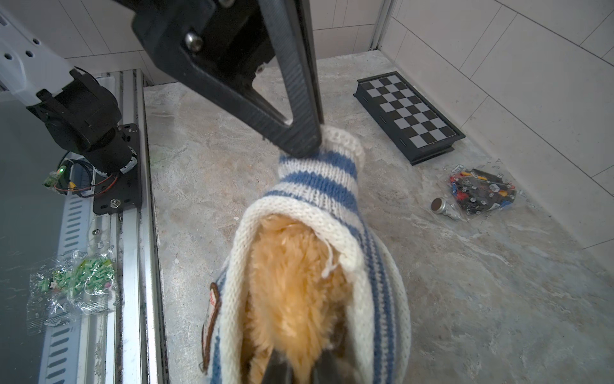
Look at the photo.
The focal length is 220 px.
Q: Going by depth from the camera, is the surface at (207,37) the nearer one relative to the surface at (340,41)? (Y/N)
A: Y
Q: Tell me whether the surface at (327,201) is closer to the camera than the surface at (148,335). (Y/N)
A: Y
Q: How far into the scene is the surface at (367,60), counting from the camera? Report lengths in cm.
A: 67.2 cm
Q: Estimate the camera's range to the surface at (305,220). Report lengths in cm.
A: 8.8 cm
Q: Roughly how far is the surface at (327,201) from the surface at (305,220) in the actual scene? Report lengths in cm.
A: 1.2 cm
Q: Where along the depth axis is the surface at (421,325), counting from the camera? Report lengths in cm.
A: 31.7 cm
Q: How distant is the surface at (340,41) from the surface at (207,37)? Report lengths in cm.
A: 78.0 cm
